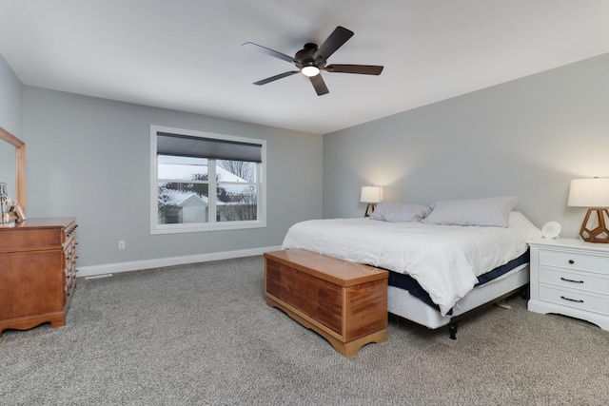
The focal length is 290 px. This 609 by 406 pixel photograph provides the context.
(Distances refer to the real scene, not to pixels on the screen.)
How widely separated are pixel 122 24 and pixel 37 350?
2368 mm

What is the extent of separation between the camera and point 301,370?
173 cm

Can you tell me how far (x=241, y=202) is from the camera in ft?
16.8

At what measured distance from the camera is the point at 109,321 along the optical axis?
7.86ft

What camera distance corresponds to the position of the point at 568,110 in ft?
9.44

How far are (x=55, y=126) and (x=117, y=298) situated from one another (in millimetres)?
2260

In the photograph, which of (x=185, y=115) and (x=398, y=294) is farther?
(x=185, y=115)

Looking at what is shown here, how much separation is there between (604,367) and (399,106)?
339 centimetres

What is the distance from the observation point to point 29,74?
10.1 feet

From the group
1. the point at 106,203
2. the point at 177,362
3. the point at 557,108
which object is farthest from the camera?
the point at 106,203

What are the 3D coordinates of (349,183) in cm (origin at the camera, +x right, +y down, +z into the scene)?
(83, -35, 536)

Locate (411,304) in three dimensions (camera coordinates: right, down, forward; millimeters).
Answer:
(757, 720, 2064)

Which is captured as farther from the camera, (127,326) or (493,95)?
(493,95)

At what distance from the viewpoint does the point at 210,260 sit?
4633 mm

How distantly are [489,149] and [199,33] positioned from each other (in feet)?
10.8

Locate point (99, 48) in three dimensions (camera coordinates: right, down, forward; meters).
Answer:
(-1.78, -1.34, 2.53)

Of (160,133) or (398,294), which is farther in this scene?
(160,133)

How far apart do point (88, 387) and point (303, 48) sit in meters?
2.73

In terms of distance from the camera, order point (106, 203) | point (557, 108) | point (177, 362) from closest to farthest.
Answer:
point (177, 362), point (557, 108), point (106, 203)

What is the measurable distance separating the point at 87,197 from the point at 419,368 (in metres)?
4.12

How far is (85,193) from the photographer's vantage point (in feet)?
12.2

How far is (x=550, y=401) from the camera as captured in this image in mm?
1465

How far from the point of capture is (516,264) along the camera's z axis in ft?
8.73
